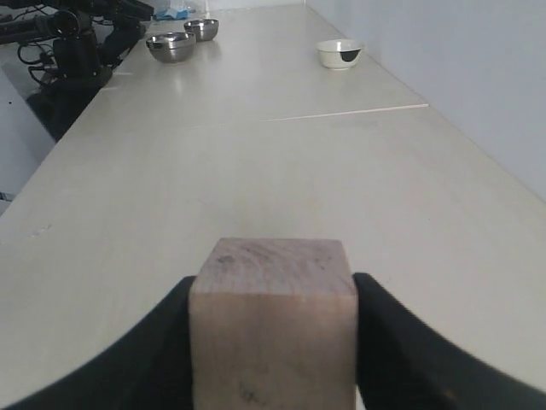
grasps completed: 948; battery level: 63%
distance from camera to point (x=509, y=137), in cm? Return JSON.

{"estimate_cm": 60.1}

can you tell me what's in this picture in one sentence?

a dark gripper holds a brownish-pink block over a long pale tabletop, with a few bowls and some dark robotic-looking equipment in the background.

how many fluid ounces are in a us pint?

16 us fluid ounces

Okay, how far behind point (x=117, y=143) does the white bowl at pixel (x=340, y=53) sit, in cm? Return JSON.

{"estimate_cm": 27.9}

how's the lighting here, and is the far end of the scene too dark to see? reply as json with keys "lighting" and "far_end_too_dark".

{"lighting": "soft and fairly even", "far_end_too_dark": false}

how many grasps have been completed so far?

948 grasps have been completed so far.

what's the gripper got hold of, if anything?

a brownish-pink block

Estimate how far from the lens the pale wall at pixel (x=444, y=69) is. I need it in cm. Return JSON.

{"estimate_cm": 77.3}

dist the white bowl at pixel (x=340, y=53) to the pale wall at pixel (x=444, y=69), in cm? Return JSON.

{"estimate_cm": 33.2}

